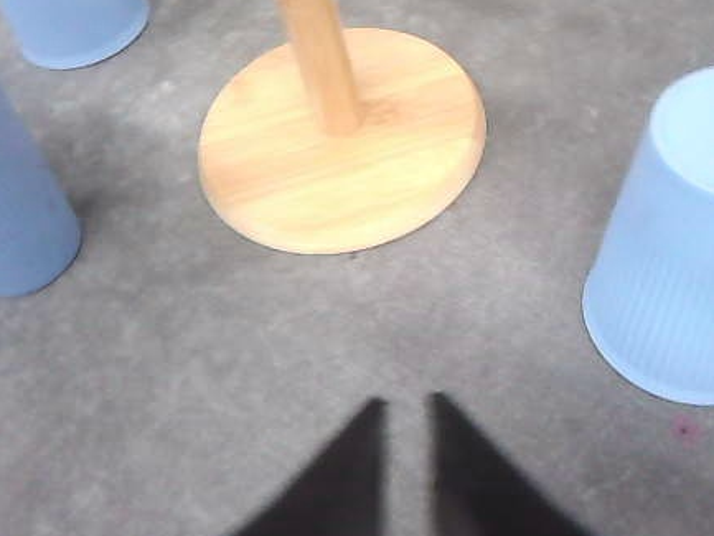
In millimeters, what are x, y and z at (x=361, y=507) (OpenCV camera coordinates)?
(1, 30, 94)

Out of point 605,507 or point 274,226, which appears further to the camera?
point 274,226

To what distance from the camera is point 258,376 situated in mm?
324

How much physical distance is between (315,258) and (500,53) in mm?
162

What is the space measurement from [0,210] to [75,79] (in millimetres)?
161

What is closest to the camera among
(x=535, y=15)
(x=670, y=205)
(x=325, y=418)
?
(x=670, y=205)

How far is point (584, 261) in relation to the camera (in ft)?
1.073

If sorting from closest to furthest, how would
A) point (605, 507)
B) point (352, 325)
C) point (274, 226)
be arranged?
point (605, 507) → point (352, 325) → point (274, 226)

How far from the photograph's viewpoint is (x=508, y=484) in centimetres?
9.3

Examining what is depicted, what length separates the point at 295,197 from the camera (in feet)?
1.177

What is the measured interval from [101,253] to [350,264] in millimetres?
126

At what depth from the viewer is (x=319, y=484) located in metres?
0.095

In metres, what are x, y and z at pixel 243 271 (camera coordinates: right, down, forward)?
(-0.053, 0.001, 0.356)

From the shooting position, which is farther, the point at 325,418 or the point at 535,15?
the point at 535,15

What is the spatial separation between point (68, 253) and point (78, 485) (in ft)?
0.378

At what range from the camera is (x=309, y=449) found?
0.992ft

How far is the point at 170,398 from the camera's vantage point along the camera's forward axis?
1.071 ft

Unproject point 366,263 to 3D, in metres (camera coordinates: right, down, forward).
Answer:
(0.005, -0.002, 0.347)

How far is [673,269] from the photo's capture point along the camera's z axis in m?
0.239

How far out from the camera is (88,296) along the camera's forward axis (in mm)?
364

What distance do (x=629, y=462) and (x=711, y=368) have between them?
1.84 inches

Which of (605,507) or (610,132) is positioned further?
(610,132)
